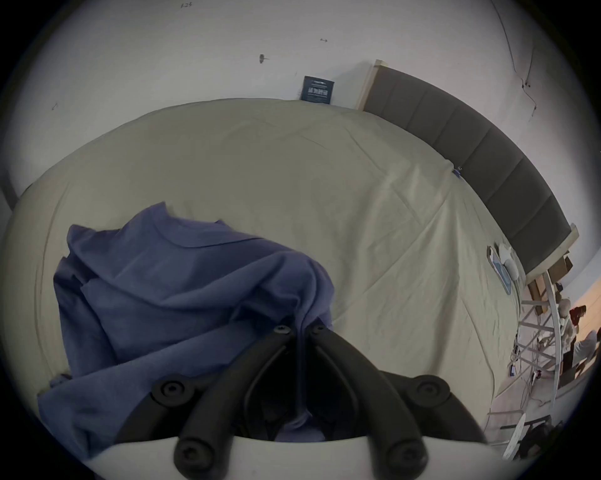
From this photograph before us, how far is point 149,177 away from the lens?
18.7 cm

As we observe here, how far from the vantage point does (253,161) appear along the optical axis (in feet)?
0.802

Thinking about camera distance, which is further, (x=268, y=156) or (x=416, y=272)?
(x=268, y=156)

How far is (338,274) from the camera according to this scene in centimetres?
17.0

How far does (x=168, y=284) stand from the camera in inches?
4.88

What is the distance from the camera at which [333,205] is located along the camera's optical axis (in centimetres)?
22.3

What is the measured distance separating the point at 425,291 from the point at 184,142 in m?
0.451

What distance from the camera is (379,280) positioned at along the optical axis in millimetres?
176

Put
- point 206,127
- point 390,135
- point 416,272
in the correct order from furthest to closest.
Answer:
point 390,135 → point 206,127 → point 416,272

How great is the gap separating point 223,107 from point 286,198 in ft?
1.527

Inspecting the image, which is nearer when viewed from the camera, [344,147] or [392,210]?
[392,210]

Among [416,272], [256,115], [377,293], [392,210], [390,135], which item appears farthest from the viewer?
[390,135]

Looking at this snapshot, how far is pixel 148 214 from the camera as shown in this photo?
0.484ft

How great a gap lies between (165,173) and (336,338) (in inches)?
11.17

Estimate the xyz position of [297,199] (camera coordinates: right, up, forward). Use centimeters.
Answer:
(-0.4, 5.1, 21.5)

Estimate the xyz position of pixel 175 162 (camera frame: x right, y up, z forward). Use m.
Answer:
(-0.194, 0.122, 0.214)

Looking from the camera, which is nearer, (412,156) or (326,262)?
(326,262)

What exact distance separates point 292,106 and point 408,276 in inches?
24.75

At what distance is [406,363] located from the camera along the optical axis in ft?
0.421

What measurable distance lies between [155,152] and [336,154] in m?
0.342

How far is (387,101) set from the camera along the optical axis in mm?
621

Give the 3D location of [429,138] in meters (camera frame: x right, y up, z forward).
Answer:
(0.530, 0.422, 0.527)

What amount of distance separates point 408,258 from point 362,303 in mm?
99
